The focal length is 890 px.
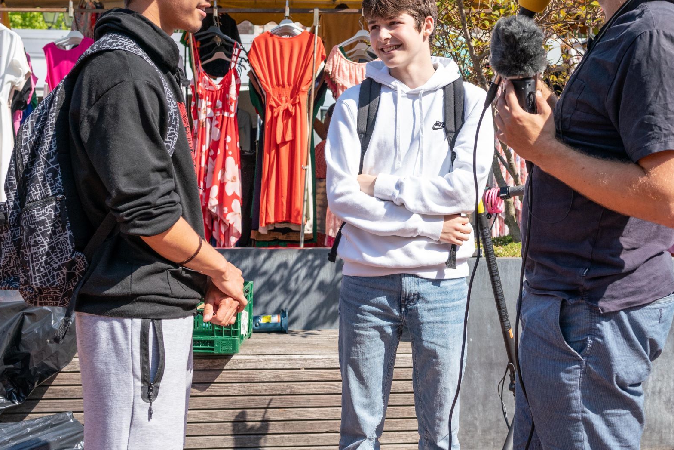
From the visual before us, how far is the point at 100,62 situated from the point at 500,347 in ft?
9.48

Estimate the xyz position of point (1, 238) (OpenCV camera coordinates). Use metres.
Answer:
(-0.90, 0.04, 2.46)

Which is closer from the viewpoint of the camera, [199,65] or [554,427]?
[554,427]

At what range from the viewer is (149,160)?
89.6 inches

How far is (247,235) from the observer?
7.15m

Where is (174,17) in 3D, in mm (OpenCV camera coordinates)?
(-459, -588, 2519)

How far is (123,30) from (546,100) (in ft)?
3.77

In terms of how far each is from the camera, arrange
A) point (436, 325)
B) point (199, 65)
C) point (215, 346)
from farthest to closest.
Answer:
point (199, 65), point (215, 346), point (436, 325)

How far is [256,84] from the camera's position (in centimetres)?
670

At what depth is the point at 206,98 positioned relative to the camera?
6.71 m

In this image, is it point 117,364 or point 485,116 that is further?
point 485,116

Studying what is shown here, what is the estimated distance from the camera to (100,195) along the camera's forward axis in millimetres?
2338

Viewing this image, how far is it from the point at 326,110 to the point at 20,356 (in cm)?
335

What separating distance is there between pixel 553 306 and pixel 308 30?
502 cm

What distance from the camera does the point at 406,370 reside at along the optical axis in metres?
4.57

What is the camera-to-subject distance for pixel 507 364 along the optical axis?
15.0 feet

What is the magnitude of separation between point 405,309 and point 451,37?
2.30 meters

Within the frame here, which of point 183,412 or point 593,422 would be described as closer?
point 593,422

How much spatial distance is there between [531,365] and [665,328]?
34cm

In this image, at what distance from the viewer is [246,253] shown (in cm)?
574

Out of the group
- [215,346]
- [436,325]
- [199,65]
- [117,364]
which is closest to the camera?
[117,364]

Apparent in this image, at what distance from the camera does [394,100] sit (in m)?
3.35

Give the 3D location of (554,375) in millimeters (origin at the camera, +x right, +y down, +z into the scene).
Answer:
(506, 350, 2051)
